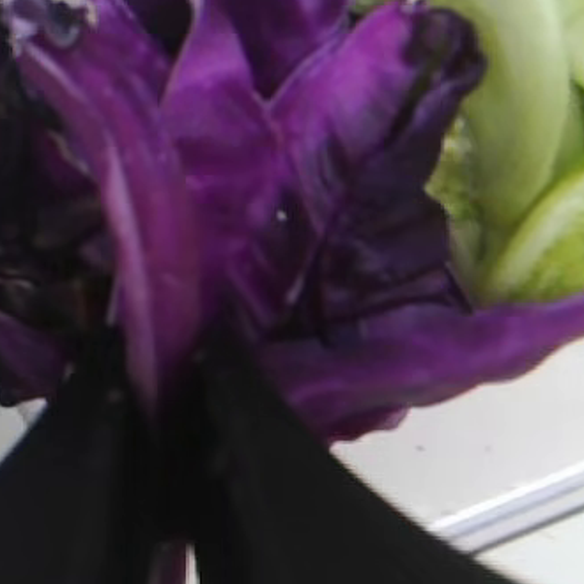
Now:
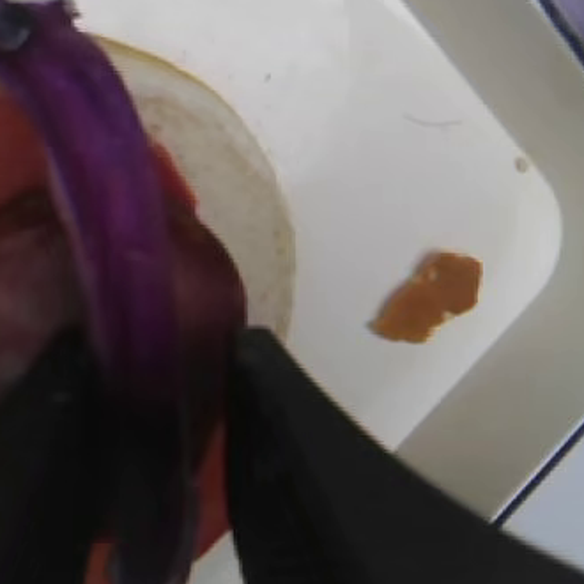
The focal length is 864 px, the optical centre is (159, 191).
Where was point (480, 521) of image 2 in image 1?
on the gripper
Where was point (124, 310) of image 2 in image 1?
moved
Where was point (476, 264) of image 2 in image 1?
out of view
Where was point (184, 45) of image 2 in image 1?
out of view
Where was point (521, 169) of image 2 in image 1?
out of view
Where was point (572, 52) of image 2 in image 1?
out of view
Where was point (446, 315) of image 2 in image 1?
out of view
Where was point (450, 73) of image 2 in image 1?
out of view
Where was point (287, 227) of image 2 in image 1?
out of view
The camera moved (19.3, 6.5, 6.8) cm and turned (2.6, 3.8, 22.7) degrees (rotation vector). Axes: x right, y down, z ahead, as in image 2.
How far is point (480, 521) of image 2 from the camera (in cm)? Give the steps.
In image 1: it moves with the camera, so can't triangulate
Depth by eye ~ 7.2 cm
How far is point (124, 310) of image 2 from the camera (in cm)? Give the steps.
In image 1: it moved, so can't triangulate
Depth by eye ~ 10.4 cm
